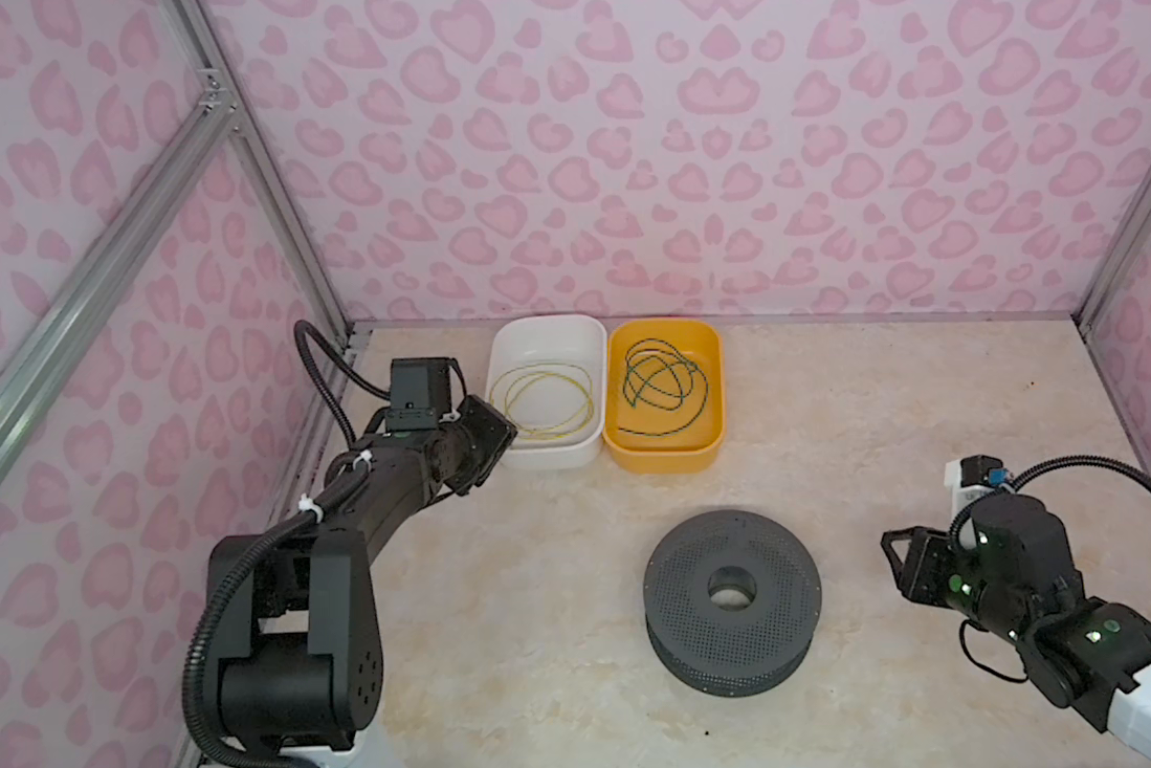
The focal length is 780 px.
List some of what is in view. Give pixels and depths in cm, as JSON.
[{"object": "dark grey cable spool", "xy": [708, 649], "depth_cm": 83.1}, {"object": "green cable", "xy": [665, 392], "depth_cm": 109.0}, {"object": "aluminium diagonal frame bar", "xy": [190, 146], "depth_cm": 86.5}, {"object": "yellow plastic tray", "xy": [666, 379], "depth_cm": 115.2}]
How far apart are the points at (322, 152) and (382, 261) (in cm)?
18.9
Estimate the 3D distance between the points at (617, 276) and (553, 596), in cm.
50.1
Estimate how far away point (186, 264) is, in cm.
91.1
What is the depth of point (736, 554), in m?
0.907
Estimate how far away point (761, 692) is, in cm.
86.8
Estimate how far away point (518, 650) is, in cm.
90.6
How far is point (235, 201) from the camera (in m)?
1.006
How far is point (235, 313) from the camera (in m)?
1.009
